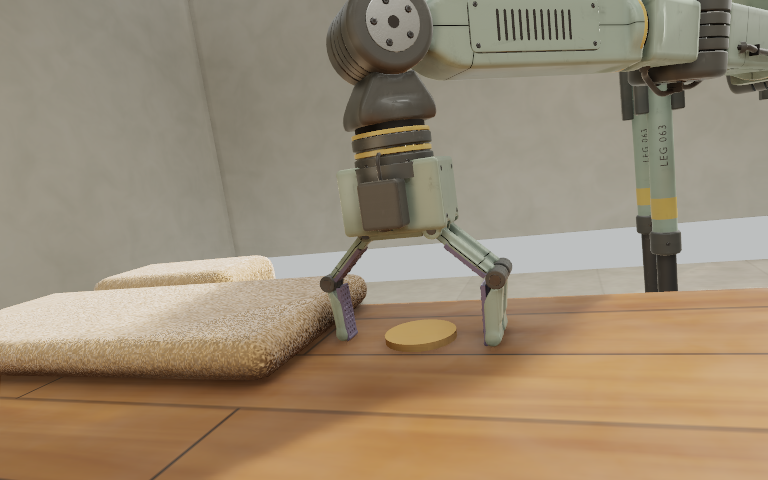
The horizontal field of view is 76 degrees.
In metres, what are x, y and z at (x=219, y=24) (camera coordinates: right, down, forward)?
(-2.016, -2.642, 6.068)

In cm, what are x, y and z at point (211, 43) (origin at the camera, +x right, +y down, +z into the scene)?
(-214.4, -244.2, 615.3)

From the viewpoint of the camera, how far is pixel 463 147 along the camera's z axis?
535.6 cm

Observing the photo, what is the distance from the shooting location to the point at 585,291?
3.073 meters

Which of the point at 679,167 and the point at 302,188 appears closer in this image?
the point at 679,167

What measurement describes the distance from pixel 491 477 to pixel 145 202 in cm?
569.7

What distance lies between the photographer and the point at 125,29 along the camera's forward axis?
5.218 metres

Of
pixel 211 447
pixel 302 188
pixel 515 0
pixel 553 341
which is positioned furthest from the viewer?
pixel 302 188

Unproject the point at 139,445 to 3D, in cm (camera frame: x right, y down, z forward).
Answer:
(-14.8, 12.5, 30.0)

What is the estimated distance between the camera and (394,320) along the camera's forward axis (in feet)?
1.552

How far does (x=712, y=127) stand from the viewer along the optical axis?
456.9 centimetres

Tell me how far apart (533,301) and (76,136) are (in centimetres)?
519.0

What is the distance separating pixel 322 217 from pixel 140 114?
2.276m

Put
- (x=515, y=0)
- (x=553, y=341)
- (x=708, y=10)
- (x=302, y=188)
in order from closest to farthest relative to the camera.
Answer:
(x=553, y=341) → (x=515, y=0) → (x=708, y=10) → (x=302, y=188)

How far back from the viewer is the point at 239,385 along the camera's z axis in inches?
14.57

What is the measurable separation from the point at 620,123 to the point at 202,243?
4.821 m

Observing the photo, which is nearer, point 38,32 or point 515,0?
point 515,0

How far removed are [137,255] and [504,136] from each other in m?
4.012

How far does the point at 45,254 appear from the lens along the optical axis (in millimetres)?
4225

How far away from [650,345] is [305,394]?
0.779 ft

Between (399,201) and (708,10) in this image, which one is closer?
(399,201)

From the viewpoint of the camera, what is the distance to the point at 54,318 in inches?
21.10

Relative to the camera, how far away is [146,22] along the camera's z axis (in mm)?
5497
